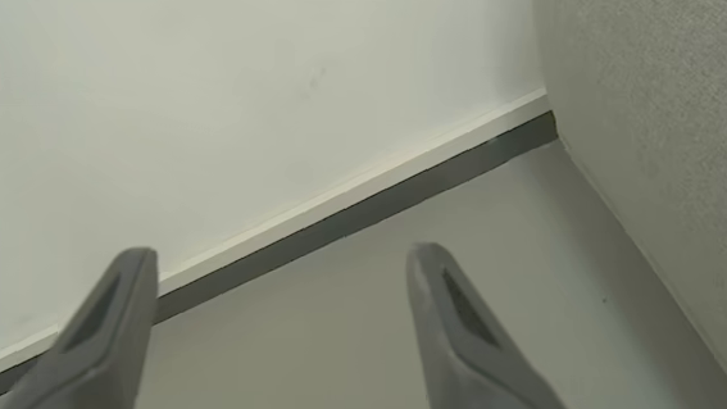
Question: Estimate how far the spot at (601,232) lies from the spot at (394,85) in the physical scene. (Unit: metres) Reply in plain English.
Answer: A straight line from the spot at (394,85) to the spot at (601,232) would be 0.251 metres long.

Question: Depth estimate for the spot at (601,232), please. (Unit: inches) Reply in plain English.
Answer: Measured from the camera, the spot at (601,232) is 24.6 inches away.

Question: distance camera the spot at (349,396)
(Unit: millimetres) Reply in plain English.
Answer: The distance from the camera to the spot at (349,396) is 614 millimetres.

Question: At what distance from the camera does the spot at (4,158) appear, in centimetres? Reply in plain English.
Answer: The spot at (4,158) is at a depth of 62.6 centimetres.

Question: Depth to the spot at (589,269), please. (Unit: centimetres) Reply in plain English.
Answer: Seen from the camera, the spot at (589,269) lies at a depth of 60.5 centimetres.

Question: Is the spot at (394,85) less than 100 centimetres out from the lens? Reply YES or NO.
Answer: YES

